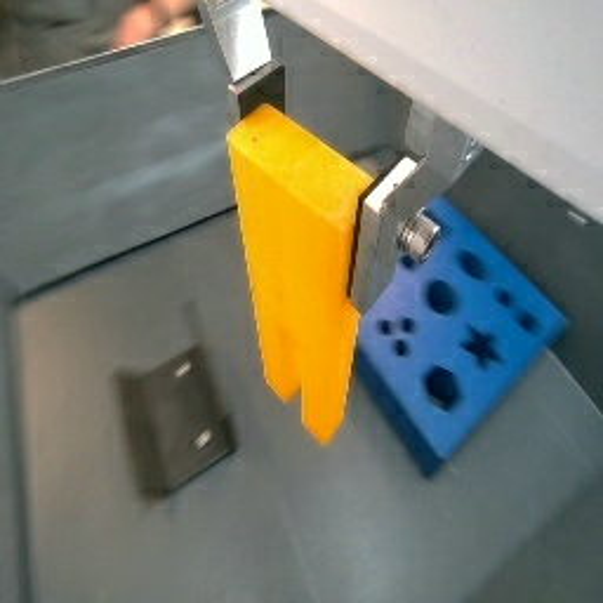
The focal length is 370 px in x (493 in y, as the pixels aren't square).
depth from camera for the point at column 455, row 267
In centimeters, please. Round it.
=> About 48 centimeters from the camera.
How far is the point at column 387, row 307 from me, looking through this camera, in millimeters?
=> That's 453 millimeters.
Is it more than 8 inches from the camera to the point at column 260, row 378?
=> Yes.
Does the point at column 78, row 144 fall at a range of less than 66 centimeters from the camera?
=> Yes.
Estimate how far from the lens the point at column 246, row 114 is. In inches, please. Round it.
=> Around 5 inches.
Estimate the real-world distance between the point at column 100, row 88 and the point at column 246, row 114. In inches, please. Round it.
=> Best guess: 20 inches.
